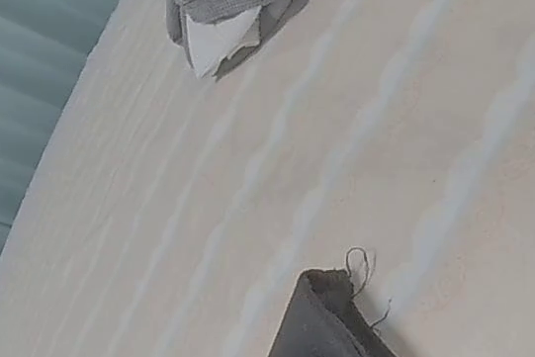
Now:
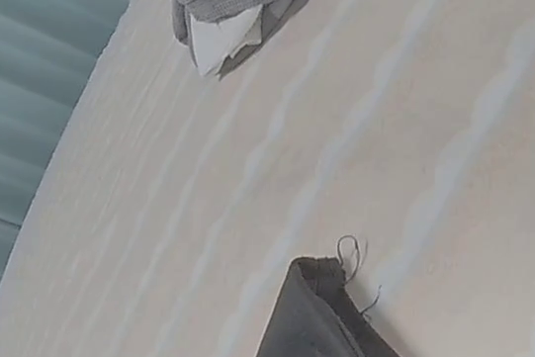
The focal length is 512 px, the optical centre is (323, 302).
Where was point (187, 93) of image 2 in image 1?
[182, 95]
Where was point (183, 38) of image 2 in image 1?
[178, 38]
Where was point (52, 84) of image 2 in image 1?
[43, 85]
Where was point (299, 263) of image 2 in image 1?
[307, 276]
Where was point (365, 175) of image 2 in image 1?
[372, 185]
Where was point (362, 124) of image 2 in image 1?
[368, 132]
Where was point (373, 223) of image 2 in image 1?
[381, 235]
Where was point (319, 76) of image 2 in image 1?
[322, 81]
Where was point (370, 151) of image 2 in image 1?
[377, 160]
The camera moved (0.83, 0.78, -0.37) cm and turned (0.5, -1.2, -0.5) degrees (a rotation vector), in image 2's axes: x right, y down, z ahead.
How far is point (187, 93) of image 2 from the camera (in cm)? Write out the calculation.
Match in image 1: (182, 95)
Lens distortion: too large to triangulate
Estimated depth ≈ 47.4 cm
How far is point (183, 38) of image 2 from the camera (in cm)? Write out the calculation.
Match in image 1: (178, 38)
Lens distortion: too large to triangulate
Estimated depth ≈ 48.9 cm
